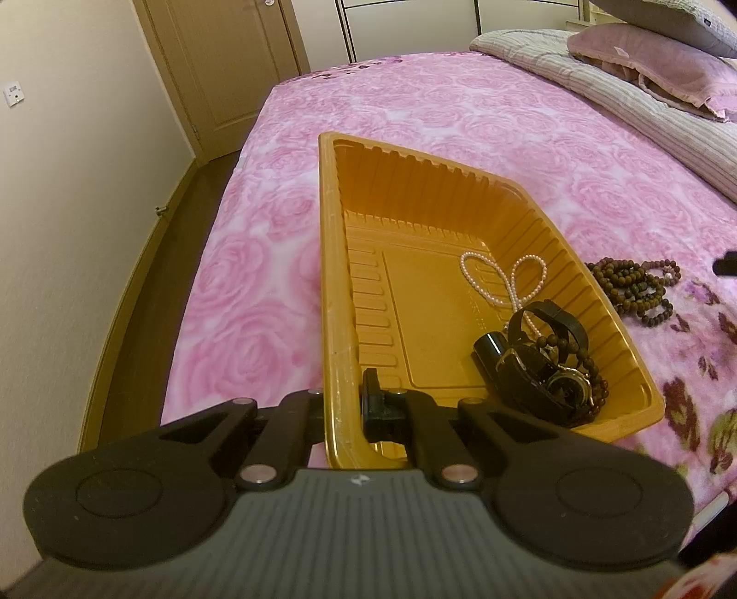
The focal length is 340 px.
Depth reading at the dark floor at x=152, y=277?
Around 137.2 centimeters.
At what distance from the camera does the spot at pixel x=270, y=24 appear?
Around 148.7 centimeters.
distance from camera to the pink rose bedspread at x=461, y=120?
Around 57.6 centimeters.
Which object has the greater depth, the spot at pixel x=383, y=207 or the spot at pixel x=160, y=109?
The spot at pixel x=160, y=109.
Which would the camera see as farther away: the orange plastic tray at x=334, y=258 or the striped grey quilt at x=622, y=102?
The striped grey quilt.
